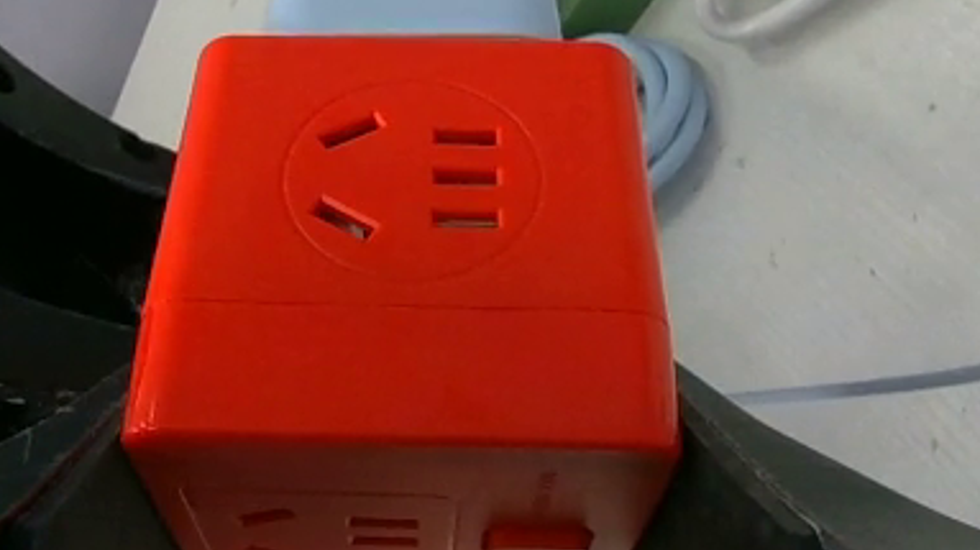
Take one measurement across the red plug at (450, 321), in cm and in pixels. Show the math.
Actual size ≈ 5.8 cm
Endpoints: (144, 315), (666, 326)
Size in pixels = √((666 − 144)² + (326 − 315)²) = 522 px
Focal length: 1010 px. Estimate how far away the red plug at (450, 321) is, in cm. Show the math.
Depth = focal length × actual size / size in pixels = 1010 × 5.8 / 522 = 11.2 cm
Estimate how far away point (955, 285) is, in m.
0.246
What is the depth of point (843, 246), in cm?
26.9
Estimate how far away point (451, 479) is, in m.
0.111
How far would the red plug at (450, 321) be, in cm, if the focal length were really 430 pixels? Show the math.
Depth = focal length × actual size / size in pixels = 430 × 5.8 / 522 = 4.8 cm
